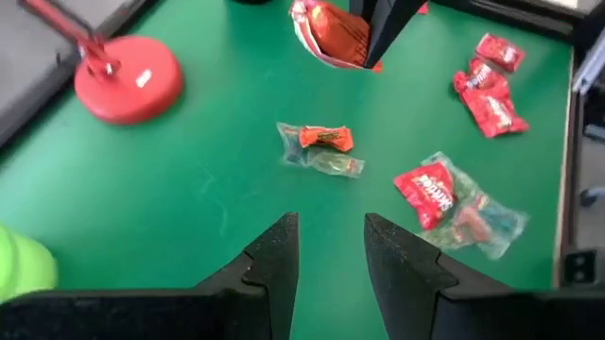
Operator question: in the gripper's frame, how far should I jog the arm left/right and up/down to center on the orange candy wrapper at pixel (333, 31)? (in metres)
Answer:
To line the gripper up with the orange candy wrapper at pixel (333, 31) in its own frame, it should move 0.006 m right and 0.072 m up.
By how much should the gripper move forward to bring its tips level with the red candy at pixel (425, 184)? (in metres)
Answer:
Estimated 0.277 m.
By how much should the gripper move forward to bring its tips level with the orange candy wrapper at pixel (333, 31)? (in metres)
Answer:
Estimated 0.095 m.
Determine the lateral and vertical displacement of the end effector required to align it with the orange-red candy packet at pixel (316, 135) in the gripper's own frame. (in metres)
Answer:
The gripper should go 0.003 m right and 0.039 m down.
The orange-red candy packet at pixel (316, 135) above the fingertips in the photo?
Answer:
Yes.
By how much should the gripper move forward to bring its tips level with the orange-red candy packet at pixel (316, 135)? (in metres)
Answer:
Estimated 0.311 m.
